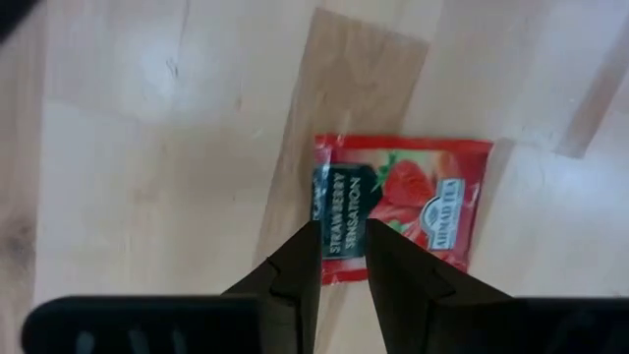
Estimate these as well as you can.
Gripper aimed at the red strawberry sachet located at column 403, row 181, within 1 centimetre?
No.
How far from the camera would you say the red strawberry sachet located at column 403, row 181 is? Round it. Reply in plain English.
It's about 14 centimetres away.
